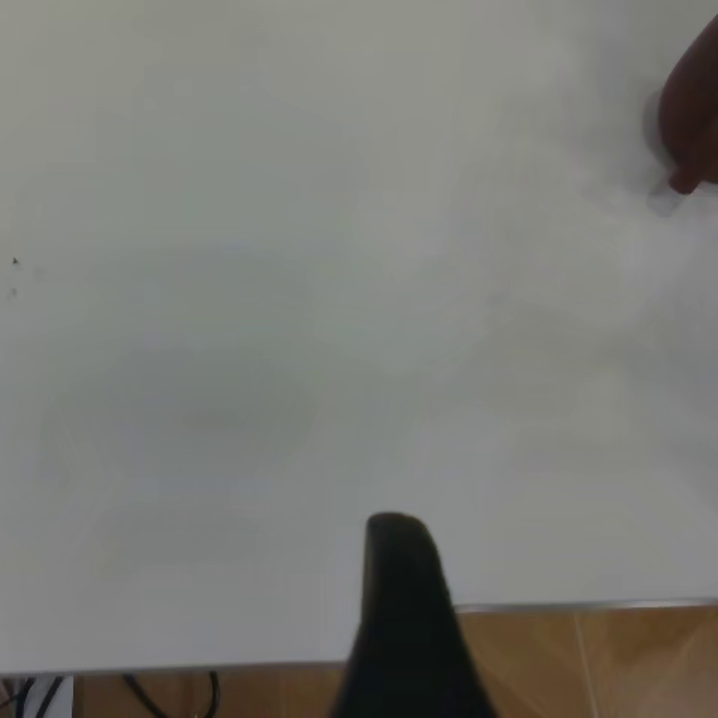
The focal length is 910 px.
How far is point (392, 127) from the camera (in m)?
0.575
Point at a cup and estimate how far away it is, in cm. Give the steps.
Location: (696, 106)
Opposite edges: (687, 50), (687, 193)
Span in pixels = 193 - 50 = 143 px
True span ≈ 8.1 cm
Depth = focal length · true span / span in pixels = 910 · 8.1 / 143 = 51.5 cm
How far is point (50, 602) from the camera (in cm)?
47.1
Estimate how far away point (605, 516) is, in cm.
48.6
